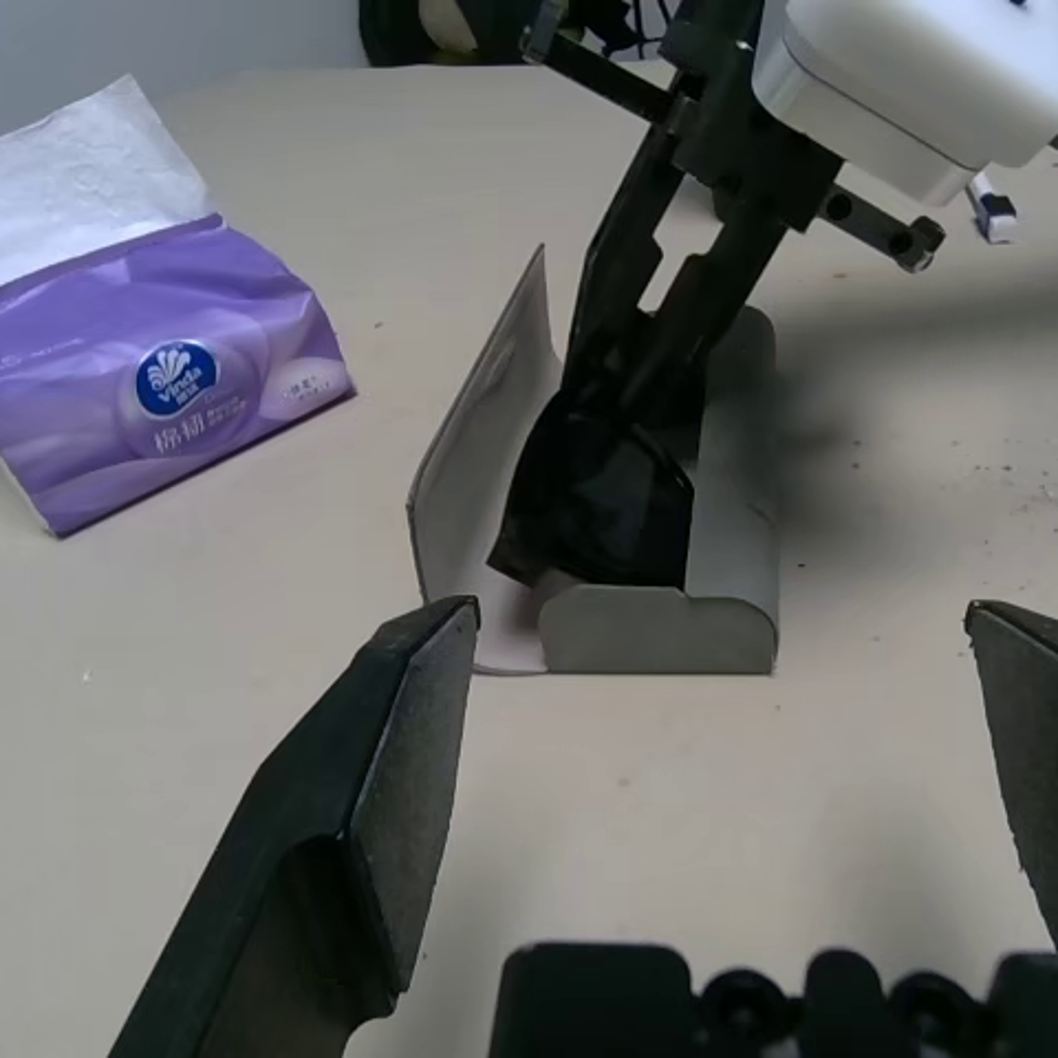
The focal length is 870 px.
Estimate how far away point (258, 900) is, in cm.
6.9
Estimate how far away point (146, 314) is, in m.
0.29
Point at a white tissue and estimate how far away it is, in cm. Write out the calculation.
Position in the image: (93, 177)
Edge pixels: (28, 128), (74, 257)
Apparent span = sqrt((74 - 28)**2 + (257 - 128)**2) = 137 px
Real span ~ 4.5 cm
Distance = focal length * real span / apparent span = 870 * 4.5 / 137 = 28.6 cm
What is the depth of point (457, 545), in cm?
22.9
